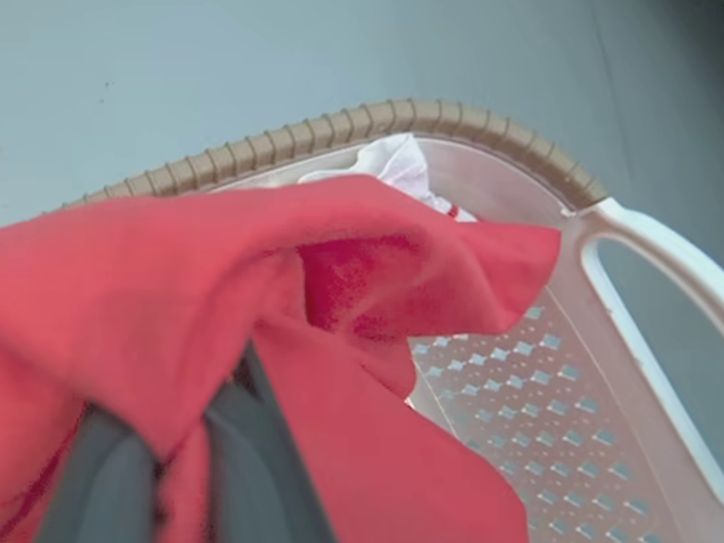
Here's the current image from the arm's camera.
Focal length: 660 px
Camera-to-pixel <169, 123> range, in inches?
14.3

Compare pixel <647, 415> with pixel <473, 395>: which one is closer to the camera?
pixel <647, 415>

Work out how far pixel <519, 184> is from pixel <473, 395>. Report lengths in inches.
4.6

